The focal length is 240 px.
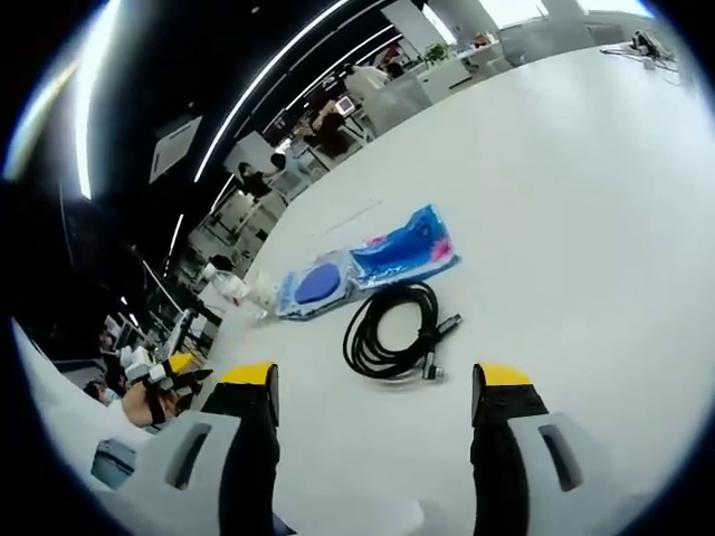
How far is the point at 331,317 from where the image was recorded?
0.34 meters

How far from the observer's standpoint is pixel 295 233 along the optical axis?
0.76 metres

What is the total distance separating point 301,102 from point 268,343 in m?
6.04

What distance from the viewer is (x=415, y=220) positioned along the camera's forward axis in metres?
0.28

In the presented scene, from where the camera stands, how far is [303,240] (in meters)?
0.65

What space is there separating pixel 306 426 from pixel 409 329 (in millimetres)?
173

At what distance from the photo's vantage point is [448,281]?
23.9 centimetres

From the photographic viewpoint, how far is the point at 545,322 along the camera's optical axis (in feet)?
0.47

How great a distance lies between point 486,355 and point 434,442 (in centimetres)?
8.3

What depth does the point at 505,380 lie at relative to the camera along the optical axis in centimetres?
7.9

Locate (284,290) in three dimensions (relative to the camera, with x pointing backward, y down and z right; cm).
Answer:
(-45.0, 6.0, -17.1)

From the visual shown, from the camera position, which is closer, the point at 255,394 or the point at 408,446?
the point at 255,394

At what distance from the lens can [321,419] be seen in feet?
0.72

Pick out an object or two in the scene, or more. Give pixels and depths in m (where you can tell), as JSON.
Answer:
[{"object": "white table", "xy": [582, 222]}, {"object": "coiled black cable", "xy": [391, 331]}, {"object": "blue wipes pack", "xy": [363, 268], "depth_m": 0.310}]

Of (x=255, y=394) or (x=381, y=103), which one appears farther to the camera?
(x=381, y=103)

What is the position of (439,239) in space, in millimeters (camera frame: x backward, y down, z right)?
(-274, -26, 84)

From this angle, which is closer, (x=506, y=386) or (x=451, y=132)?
(x=506, y=386)

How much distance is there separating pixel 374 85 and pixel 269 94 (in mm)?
3909
